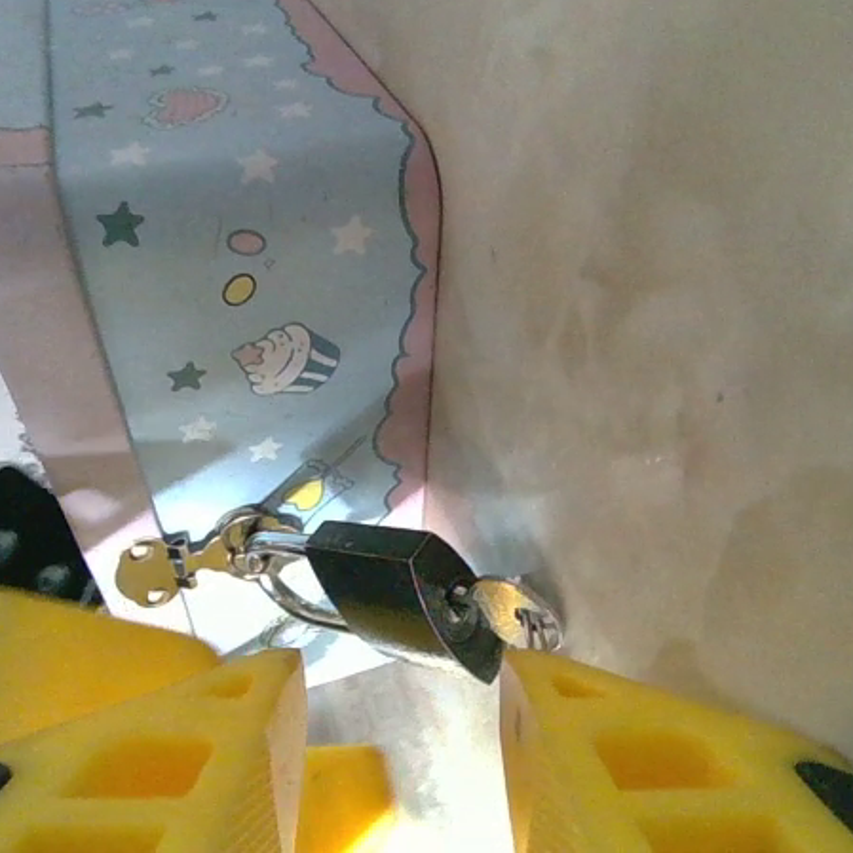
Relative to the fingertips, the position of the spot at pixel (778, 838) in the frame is lower.
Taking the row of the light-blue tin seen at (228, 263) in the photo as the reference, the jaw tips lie below it.
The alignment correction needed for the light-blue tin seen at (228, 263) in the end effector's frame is 1.1 inches to the left and 1.6 inches up.
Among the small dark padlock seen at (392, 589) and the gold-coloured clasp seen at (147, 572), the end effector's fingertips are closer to the small dark padlock.
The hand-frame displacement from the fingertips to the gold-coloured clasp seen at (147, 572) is 2.1 inches to the left, 1.1 inches down and 2.3 inches forward.
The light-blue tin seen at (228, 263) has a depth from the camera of 4.7 inches.
